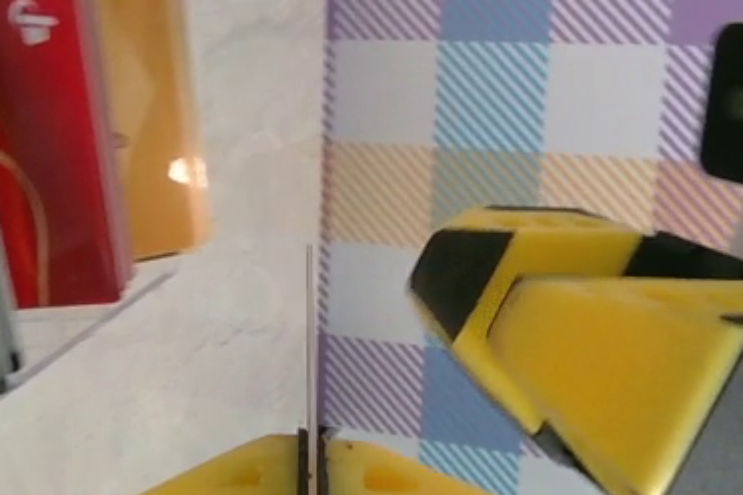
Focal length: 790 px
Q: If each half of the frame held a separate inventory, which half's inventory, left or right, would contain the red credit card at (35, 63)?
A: left
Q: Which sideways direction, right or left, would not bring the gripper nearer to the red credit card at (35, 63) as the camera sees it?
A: right
